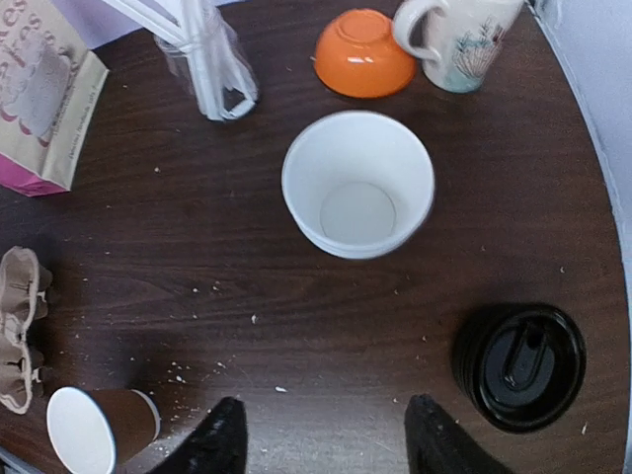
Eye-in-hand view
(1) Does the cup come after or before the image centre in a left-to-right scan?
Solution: before
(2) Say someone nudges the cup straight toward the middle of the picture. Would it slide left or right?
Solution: right
